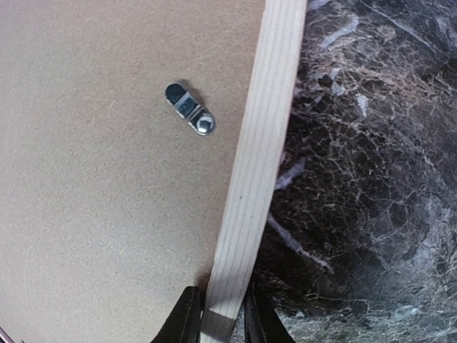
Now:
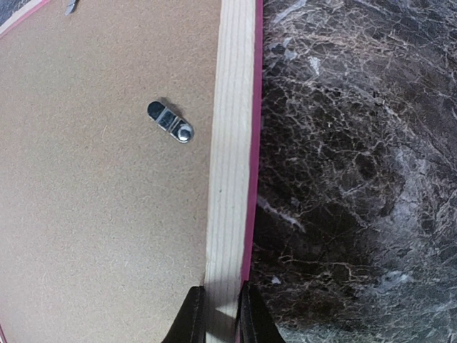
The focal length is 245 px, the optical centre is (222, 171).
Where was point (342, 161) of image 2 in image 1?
[377, 209]
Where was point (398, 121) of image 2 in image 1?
[433, 171]
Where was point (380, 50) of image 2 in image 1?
[427, 94]
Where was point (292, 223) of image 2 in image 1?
[322, 265]
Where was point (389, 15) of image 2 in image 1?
[438, 53]
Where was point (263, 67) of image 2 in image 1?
[308, 100]
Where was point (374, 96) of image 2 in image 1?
[415, 144]
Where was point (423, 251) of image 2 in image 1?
[433, 289]
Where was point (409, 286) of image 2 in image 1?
[417, 317]
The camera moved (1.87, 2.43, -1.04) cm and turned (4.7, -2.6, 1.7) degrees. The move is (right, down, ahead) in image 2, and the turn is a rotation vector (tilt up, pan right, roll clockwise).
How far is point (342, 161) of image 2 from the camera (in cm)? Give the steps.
In image 1: (377, 209)
Lens distortion: too large to triangulate
Estimated depth ≈ 9.1 cm
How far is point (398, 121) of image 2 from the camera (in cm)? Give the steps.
In image 1: (433, 171)
Lens distortion: too large to triangulate
Estimated depth ≈ 8.3 cm
